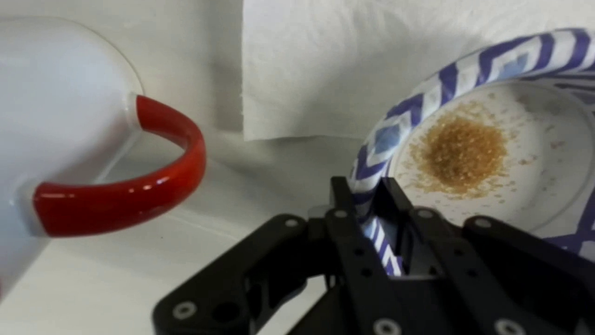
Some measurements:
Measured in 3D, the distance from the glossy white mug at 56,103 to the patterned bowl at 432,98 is 13.2 cm.
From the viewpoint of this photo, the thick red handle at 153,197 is 10.9 cm away.
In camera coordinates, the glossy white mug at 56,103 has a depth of 11.9 cm.
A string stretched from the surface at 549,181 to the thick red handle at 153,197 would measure 18.0 cm.
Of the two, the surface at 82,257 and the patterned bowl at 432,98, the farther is the surface at 82,257.
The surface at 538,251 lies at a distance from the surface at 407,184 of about 7.7 cm.
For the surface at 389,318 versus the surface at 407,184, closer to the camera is the surface at 389,318.
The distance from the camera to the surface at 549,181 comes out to 16.9 cm.
